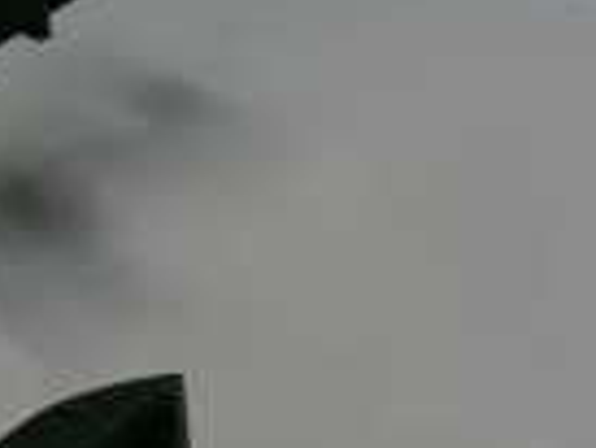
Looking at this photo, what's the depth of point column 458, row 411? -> 0.227 m or so.
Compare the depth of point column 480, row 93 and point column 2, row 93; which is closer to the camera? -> Going with point column 480, row 93.
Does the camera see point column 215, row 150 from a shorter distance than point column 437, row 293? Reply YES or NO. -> NO
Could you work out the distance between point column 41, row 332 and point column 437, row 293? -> ~0.153 m
